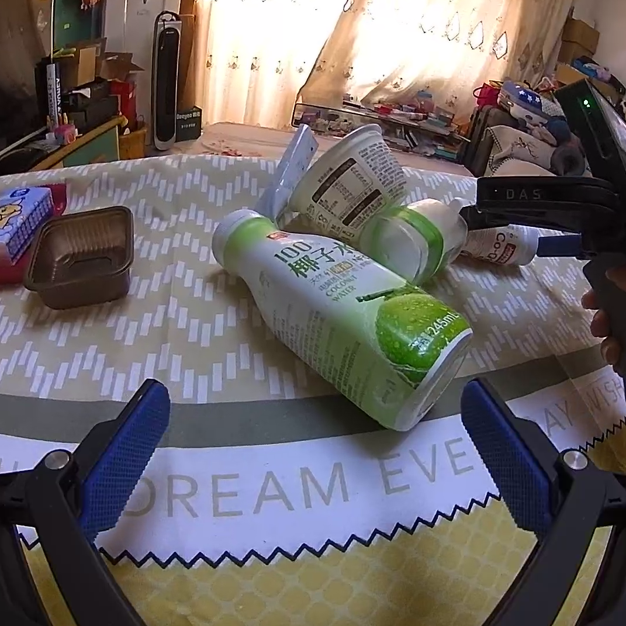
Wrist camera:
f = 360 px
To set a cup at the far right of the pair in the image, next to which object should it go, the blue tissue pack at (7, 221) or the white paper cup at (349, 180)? the white paper cup
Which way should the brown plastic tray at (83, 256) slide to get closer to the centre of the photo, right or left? right
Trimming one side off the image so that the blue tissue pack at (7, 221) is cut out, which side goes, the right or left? left
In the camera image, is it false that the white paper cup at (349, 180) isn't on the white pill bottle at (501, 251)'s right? no
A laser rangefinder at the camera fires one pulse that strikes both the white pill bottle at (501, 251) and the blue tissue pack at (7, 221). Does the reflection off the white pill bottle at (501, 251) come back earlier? no
